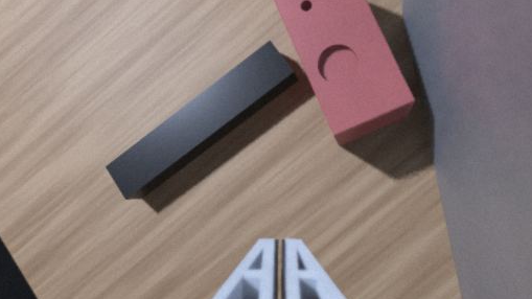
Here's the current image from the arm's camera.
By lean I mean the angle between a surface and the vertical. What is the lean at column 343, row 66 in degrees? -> 90
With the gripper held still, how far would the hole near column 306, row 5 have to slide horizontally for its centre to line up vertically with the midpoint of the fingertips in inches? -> 4
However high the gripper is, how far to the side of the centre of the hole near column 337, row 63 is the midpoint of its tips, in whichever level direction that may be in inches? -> 3
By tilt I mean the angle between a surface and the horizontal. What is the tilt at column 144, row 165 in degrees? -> 0
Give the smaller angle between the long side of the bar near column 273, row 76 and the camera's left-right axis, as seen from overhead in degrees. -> 36
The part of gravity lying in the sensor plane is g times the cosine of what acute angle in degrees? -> 77
